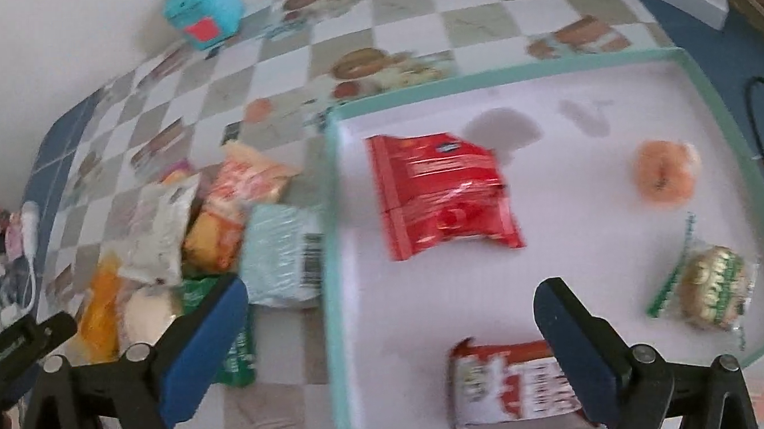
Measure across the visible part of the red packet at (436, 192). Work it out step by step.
Actual size ≈ 6.9 cm
Edge pixels: (379, 199), (505, 185)
Apparent size = √((505 − 379)² + (199 − 185)²) = 127 px
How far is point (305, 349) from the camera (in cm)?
19.6
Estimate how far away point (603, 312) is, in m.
0.161
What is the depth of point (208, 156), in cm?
30.1
